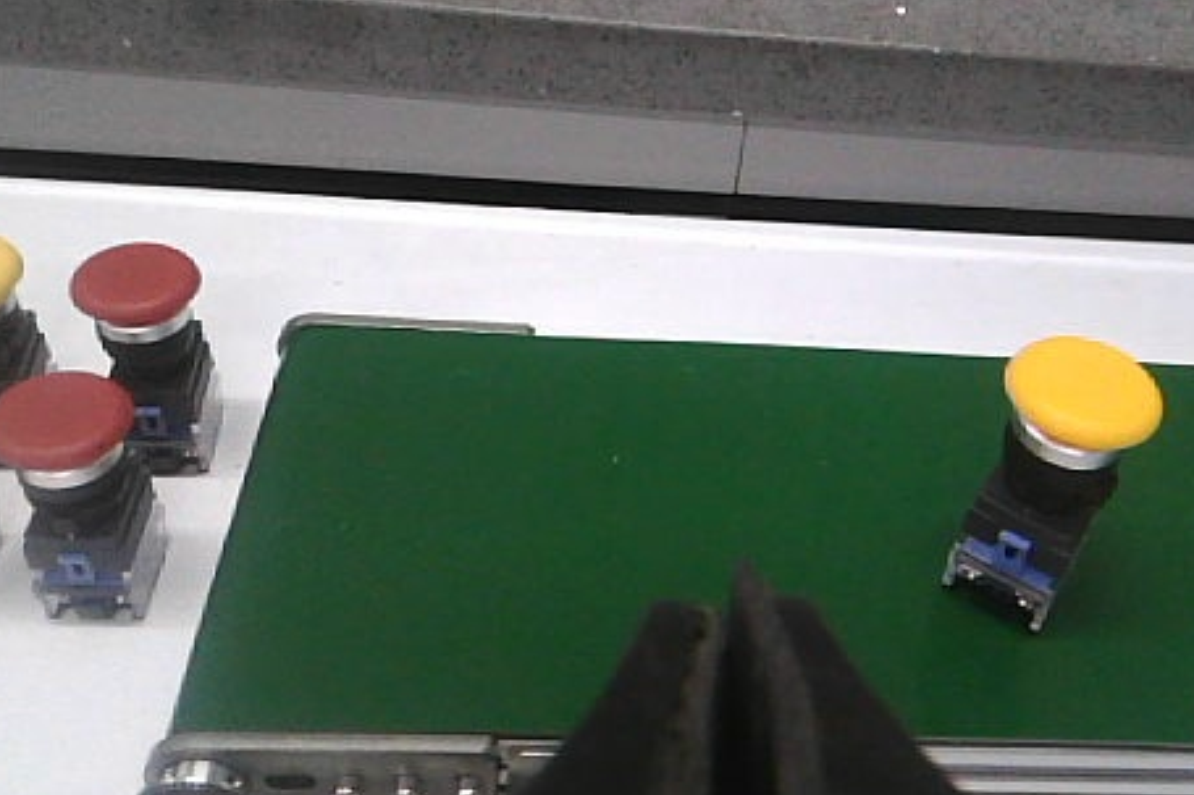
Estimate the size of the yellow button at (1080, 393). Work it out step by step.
True span ≈ 3.8 cm
Endpoints: (1008, 393), (1161, 393)
Apparent span = 1161 − 1008 = 153 px
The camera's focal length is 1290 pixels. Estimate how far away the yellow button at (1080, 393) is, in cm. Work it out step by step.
Depth = focal length × true span / apparent span = 1290 × 3.8 / 153 = 32.0 cm
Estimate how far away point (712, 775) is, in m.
0.089
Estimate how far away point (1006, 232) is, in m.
0.635
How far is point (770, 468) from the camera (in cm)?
39.3
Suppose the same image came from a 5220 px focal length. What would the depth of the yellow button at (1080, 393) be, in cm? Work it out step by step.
Depth = focal length × true span / apparent span = 5220 × 3.8 / 153 = 129.6 cm
